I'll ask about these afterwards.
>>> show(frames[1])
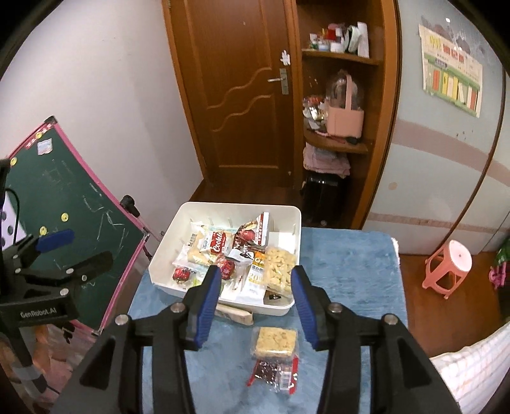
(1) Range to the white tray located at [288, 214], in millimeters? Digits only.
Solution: 471
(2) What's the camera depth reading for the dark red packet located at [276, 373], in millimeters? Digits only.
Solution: 273
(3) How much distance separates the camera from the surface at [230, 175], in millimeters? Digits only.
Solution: 1752
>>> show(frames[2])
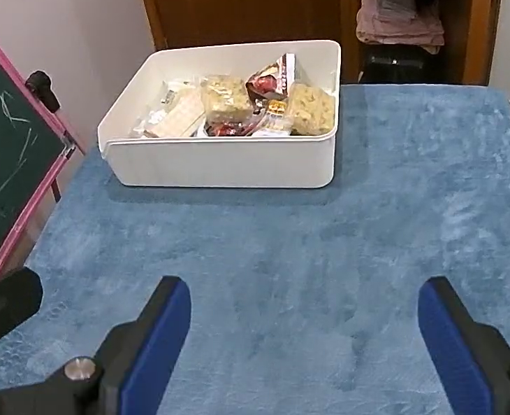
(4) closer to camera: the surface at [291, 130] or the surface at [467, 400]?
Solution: surface at [467, 400]
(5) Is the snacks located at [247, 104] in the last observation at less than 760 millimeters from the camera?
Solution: yes
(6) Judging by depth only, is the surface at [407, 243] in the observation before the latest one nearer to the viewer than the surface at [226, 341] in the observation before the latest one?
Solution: no
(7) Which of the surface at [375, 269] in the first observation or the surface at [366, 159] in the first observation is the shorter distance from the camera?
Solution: surface at [375, 269] in the first observation
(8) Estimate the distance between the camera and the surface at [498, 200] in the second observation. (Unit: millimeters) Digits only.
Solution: 455
